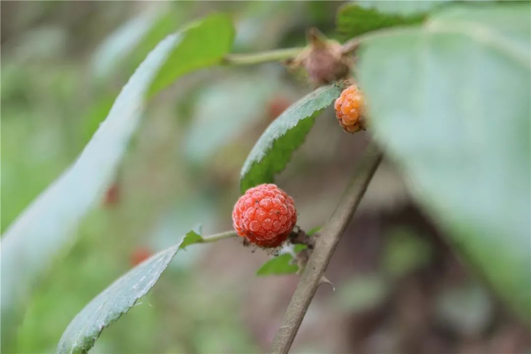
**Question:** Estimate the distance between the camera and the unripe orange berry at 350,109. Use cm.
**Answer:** I'd say 15 centimeters.

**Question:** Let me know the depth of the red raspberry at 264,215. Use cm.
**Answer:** Around 16 centimeters.

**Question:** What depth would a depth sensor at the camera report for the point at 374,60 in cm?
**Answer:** Around 12 centimeters.

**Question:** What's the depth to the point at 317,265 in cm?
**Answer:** 16 centimeters or so.

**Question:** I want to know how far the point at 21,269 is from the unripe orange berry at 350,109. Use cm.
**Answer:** The distance is about 7 centimeters.

